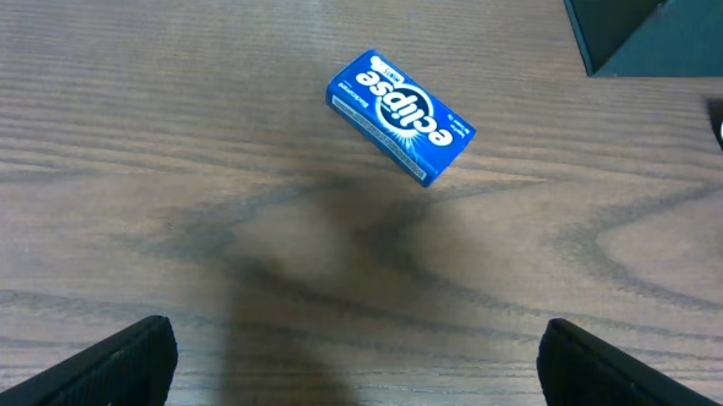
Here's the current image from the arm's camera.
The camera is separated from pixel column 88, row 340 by 7 inches.
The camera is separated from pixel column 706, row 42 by 9 inches.
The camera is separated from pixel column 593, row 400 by 3 inches.
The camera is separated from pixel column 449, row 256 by 8 inches.
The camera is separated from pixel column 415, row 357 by 7 inches.
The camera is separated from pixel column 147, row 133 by 9 inches.
